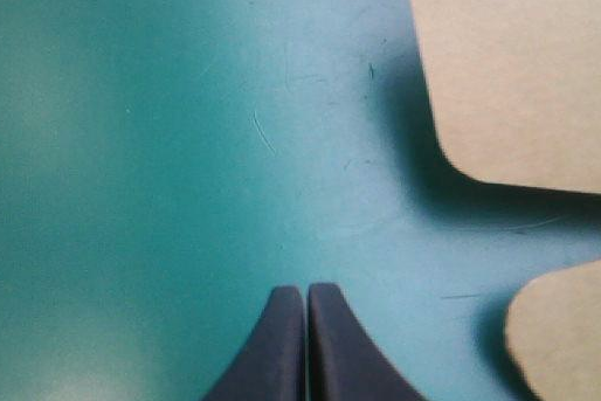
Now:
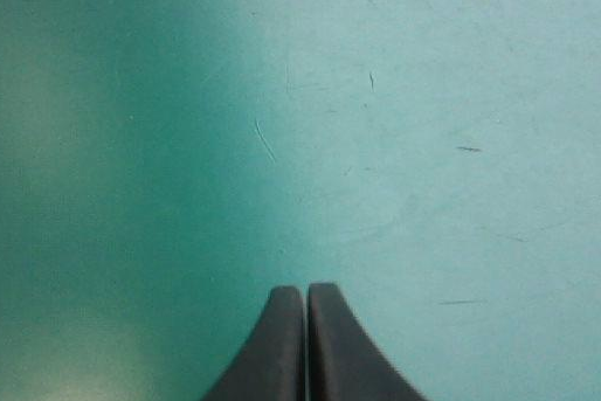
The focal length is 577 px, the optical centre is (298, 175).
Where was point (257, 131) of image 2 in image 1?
[256, 124]
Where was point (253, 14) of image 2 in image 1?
[250, 4]
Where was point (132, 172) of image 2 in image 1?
[130, 167]
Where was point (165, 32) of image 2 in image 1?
[161, 23]
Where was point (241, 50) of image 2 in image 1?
[239, 41]
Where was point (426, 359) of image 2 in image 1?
[427, 354]
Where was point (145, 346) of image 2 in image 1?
[145, 343]
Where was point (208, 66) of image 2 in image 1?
[205, 57]
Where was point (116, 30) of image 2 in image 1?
[111, 22]
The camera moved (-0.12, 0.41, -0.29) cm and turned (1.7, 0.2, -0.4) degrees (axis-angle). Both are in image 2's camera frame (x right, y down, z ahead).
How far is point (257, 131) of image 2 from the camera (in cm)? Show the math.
Match in image 1: (256, 124)
Lens distortion: small
Without the rotation = (256, 124) rotated by (-1.7, -0.2, 0.4) degrees = (254, 141)
Shift in y = 141 − 131 = 10 px
Pixels from centre = 141 − 175 = -34 px
Depth = (focal length × move down − pixels from centre × move ahead) / shift = (577 × 0.41 − (-34) × (-0.29)) / 10 = (236.57 − 9.86) / 10 = 226.71 / 10 = 22.7 cm
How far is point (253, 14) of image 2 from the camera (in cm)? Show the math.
Match in image 1: (250, 4)
Lens distortion: small
Without the rotation = (250, 4) rotated by (-1.7, -0.2, 0.4) degrees = (250, 22)
Shift in y = 22 − 14 = 8 px, too small to triangulate
Estimated depth ≈ 24.8 cm
